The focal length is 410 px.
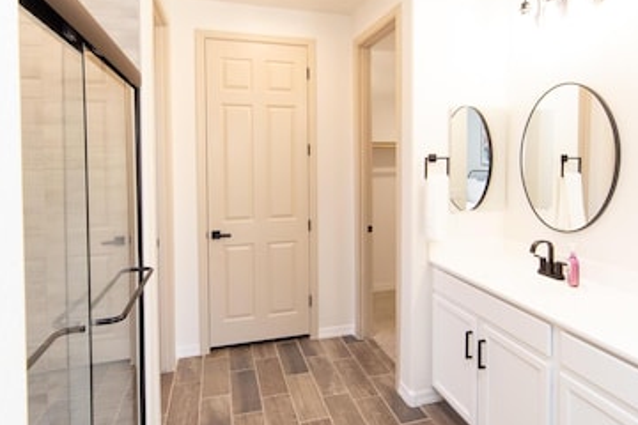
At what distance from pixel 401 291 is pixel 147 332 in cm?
138

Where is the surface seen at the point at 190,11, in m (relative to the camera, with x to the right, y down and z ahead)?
(-0.91, -1.45, 2.79)

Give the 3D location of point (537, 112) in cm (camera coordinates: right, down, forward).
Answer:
(122, -57, 217)

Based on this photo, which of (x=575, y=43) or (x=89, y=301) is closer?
(x=89, y=301)

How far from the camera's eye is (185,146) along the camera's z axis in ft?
9.64

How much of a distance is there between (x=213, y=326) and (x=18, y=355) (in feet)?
9.07

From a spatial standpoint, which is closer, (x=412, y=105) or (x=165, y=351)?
(x=412, y=105)

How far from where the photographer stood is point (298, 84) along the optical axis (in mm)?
3046

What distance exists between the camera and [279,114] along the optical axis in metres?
3.06

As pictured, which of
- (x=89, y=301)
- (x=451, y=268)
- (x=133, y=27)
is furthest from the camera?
(x=451, y=268)

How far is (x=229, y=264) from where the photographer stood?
3.13m

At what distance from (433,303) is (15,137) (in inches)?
88.3

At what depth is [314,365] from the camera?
295 cm

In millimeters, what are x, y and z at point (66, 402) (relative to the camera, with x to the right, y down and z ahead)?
(-731, 541, 1288)

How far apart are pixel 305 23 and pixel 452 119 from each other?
1.45 m

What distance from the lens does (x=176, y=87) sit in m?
2.84

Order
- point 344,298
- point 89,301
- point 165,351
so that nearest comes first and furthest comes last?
point 89,301, point 165,351, point 344,298

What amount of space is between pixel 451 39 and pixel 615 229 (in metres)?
1.29

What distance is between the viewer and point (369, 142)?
117 inches

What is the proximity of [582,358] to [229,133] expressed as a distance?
246 centimetres

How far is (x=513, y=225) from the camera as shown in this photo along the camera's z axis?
2436mm

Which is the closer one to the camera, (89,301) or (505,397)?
(89,301)

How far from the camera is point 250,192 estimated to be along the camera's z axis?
3.10 metres
